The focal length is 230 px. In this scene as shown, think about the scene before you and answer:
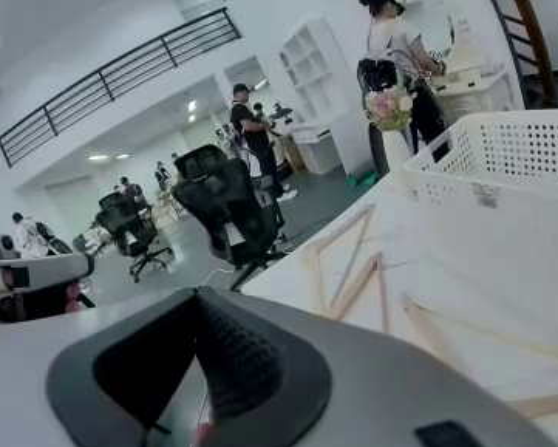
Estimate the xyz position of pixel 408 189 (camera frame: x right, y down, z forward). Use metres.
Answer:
(0.404, -0.090, 0.727)

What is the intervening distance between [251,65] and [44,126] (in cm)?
472.5

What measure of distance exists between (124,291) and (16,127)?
450.8cm

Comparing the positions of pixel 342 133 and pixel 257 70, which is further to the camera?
pixel 257 70

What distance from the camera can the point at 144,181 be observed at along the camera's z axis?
4.631 metres

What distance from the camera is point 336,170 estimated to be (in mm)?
3294

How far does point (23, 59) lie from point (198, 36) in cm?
403.2

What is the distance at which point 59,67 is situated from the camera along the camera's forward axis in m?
2.596

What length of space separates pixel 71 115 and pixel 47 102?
686 millimetres

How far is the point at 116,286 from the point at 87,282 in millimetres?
1068

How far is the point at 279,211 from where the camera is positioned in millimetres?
1755

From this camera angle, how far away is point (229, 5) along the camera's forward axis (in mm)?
3310

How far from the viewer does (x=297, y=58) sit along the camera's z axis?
2.771 m

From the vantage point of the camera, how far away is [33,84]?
2448 millimetres

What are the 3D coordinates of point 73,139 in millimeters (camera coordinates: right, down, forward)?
(-4002, -1553, 3214)

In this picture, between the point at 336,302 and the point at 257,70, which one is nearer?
the point at 336,302

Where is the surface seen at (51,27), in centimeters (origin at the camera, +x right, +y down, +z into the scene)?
(-428.3, -388.5, 209.6)

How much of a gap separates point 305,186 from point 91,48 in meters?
4.907

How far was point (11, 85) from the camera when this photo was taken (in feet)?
7.232

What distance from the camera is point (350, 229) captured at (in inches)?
28.61

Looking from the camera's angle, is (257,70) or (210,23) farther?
(257,70)
